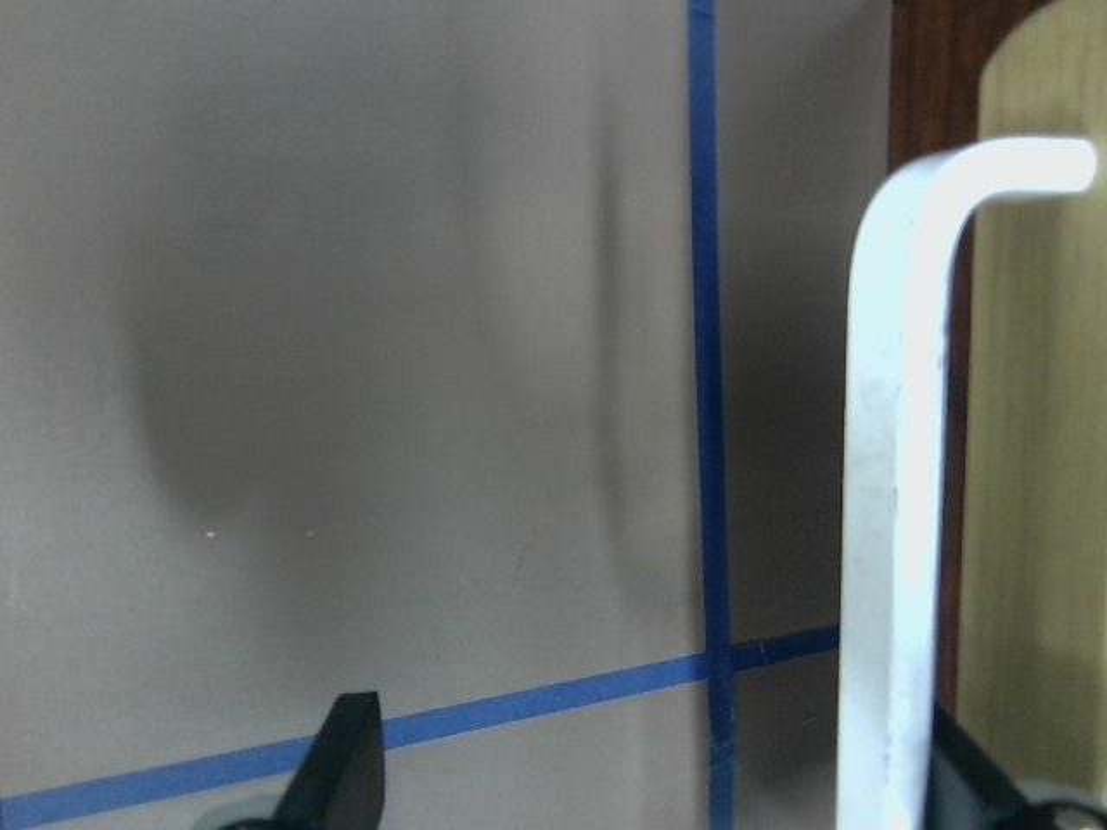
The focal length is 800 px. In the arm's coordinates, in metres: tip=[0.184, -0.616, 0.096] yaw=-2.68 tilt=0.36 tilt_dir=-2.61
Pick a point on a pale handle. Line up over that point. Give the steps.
Pale handle: pixel (889, 485)
Going straight down, the gripper lands at: (488, 576)
Gap right in the image ~ 0.030 m
Gap up in the image ~ 0.047 m
Image right, in the arm's axes = (cos(yaw), sin(yaw)) = (cos(-2.68), sin(-2.68)) = (-0.895, -0.445)
Image up, in the arm's axes = (-sin(yaw), cos(yaw)) = (0.445, -0.895)
Move = gap right * image right + gap up * image up = 0.030 * (-0.895, -0.445) + 0.047 * (0.445, -0.895) = (-0.006, -0.055) m
Target = tip + move = (0.184, -0.616) + (-0.006, -0.055) = (0.178, -0.671) m
Distance to move = sqrt((-0.006)**2 + (-0.055)**2) = 0.055 m
Lined up to begin with (within 0.02 m)? 0.055 >= 0.02, so no
